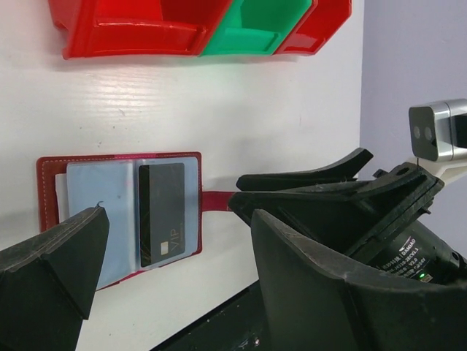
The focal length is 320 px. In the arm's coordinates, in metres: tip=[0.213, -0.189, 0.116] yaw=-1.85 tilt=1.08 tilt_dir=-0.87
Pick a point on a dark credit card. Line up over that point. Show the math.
Dark credit card: at (161, 177)
Spot straight below the gripper: (79, 196)
Gap right in the image ≈ 0.077 m
Gap up in the image ≈ 0.010 m
Image right, in the arm's axes = (cos(yaw), sin(yaw)) = (cos(-1.85), sin(-1.85)) = (-0.276, -0.961)
Image up, in the arm's axes = (-sin(yaw), cos(yaw)) = (0.961, -0.276)
Move = gap right × image right + gap up × image up = 0.077 × (-0.276, -0.961) + 0.010 × (0.961, -0.276) = (-0.012, -0.077) m
New position = tip + move = (0.213, -0.189) + (-0.012, -0.077) = (0.201, -0.266) m
Distance to move = √((-0.012)² + (-0.077)²) = 0.078 m
Lined up before the move (within 0.02 m)? 0.078 ≥ 0.02, so no
